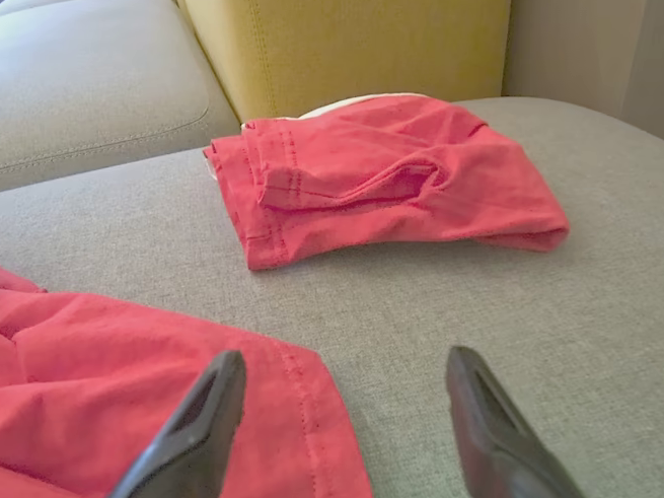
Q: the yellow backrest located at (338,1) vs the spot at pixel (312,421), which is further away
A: The yellow backrest located at (338,1).
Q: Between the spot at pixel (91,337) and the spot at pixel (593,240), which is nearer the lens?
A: The spot at pixel (91,337).
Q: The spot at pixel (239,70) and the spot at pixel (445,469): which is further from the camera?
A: The spot at pixel (239,70).
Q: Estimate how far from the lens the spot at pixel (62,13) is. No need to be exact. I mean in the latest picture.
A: 119 centimeters.
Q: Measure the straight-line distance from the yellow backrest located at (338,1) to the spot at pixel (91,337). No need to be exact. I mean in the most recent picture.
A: 45 centimeters.
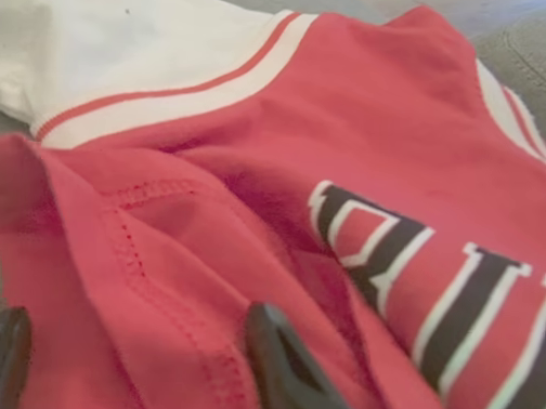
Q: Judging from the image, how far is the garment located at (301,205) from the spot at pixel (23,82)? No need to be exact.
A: 9 centimeters.
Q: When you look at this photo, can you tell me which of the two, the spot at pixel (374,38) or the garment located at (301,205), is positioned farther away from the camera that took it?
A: The spot at pixel (374,38).
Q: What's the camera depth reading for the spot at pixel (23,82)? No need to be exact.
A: 15 centimeters.
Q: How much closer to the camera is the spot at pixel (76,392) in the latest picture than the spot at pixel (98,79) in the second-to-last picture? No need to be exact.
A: 62 centimeters.
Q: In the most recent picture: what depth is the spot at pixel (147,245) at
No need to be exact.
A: 10 centimeters.
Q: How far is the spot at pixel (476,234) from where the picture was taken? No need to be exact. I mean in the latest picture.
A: 14 centimeters.
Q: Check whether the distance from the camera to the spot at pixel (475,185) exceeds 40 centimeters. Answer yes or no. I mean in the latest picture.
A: No.
